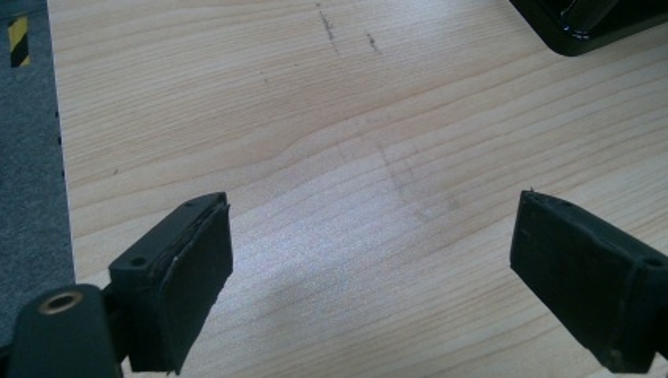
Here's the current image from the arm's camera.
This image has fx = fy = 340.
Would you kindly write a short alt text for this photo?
A robot gripper is open above a light wood-grain surface with a few dark scuff marks.
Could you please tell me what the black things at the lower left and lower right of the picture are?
Gripper fingers
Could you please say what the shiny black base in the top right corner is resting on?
A wooden tabletop
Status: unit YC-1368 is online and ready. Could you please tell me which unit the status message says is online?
The status message says that unit YC-1368 is online.
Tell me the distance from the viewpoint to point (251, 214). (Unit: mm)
155 mm
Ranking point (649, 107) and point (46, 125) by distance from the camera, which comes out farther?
Point (46, 125)
